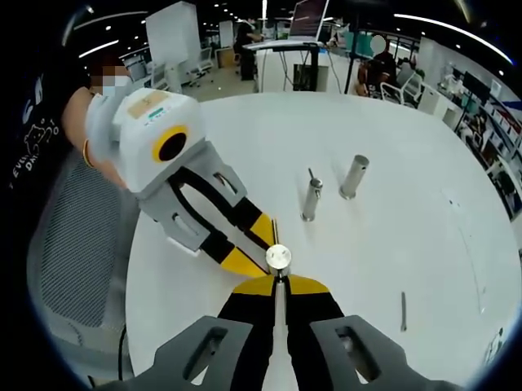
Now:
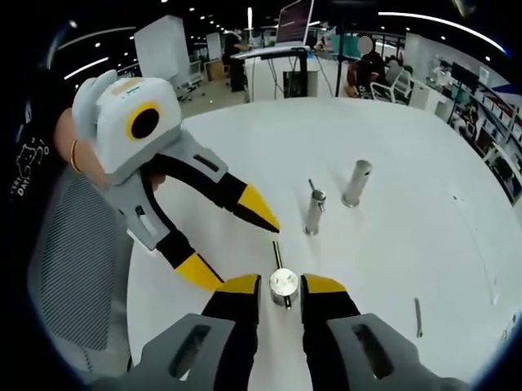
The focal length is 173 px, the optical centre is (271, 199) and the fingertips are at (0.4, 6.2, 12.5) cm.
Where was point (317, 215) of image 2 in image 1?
[314, 202]
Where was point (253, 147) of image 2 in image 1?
[259, 136]
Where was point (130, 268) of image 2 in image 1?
[133, 246]
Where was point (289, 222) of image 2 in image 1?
[288, 208]
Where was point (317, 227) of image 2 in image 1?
[314, 214]
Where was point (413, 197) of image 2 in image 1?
[409, 196]
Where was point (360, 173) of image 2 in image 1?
[358, 167]
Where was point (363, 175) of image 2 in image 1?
[360, 169]
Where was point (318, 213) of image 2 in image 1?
[315, 201]
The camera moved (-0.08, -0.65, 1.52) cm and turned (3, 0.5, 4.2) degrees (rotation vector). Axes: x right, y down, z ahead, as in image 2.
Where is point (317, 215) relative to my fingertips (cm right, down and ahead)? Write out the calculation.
In image 1: (314, 202)
Lens distortion: small
Without the rotation = (314, 202) rotated by (-3, -0.5, -4.2) degrees = (313, 208)
Parallax in y = 208 - 215 = -7 px, too small to triangulate
Depth ~ 16.4 cm
Right of the camera ~ 4.5 cm
Down from the camera ~ 1.6 cm
Offset = (right, down, depth) - fingertips = (4.5, 1.6, 16.4) - (0.4, 6.2, 12.5) = (4.1, -4.6, 3.9) cm
Between the fingers? no
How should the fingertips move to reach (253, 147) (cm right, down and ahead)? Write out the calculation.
In image 1: (259, 136)
Lens distortion: small
Without the rotation = (259, 136) rotated by (-3, -0.5, -4.2) degrees = (254, 147)
Parallax in x = 254 - 253 = 1 px, too small to triangulate
Depth ~ 31.6 cm
Right of the camera ~ -3.5 cm
Down from the camera ~ -9.9 cm
Offset = (right, down, depth) - fingertips = (-3.5, -9.9, 31.6) - (0.4, 6.2, 12.5) = (-3.9, -16.1, 19.1) cm
Between the fingers? no
